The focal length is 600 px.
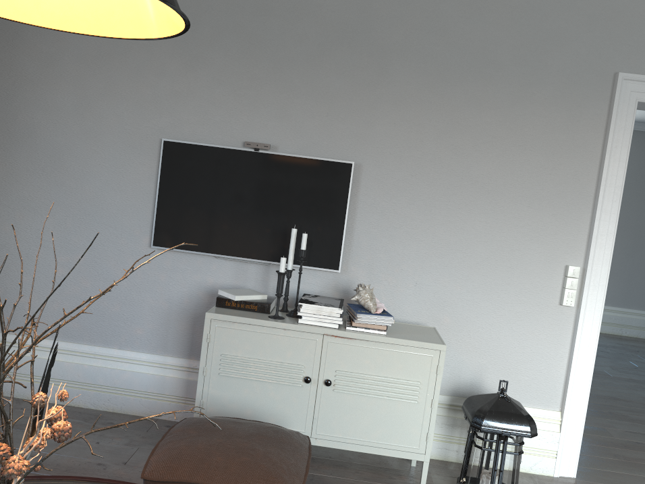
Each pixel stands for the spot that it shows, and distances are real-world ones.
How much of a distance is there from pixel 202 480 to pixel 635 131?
752 cm

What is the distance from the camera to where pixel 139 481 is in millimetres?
2699

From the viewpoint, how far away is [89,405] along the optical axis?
3.42 metres

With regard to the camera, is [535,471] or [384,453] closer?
[384,453]

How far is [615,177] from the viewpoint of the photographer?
3186 mm

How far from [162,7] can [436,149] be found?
2.30 m

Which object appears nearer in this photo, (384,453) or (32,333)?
(384,453)

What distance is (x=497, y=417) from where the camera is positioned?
280 cm

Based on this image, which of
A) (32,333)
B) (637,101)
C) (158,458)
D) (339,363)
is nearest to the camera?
(158,458)

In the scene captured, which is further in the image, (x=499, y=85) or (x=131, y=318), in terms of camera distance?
(x=131, y=318)

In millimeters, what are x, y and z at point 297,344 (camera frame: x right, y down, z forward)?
(-117, 486, 2839)

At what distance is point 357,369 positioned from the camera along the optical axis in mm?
2834

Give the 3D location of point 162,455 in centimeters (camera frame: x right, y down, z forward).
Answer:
(-56, 75, 210)

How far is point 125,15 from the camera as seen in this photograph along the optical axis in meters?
1.21

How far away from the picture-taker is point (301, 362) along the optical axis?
285 cm

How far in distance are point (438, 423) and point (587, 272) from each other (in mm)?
1147

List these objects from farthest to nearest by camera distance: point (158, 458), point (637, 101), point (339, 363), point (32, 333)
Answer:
point (32, 333) > point (637, 101) > point (339, 363) > point (158, 458)

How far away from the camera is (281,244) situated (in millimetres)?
3289

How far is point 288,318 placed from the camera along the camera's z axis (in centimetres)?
294

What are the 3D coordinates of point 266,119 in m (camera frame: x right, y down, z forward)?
(-0.31, -0.67, 3.28)

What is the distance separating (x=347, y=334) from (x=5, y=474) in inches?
76.1

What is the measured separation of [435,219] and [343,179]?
1.80ft

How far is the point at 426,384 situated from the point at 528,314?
84 centimetres
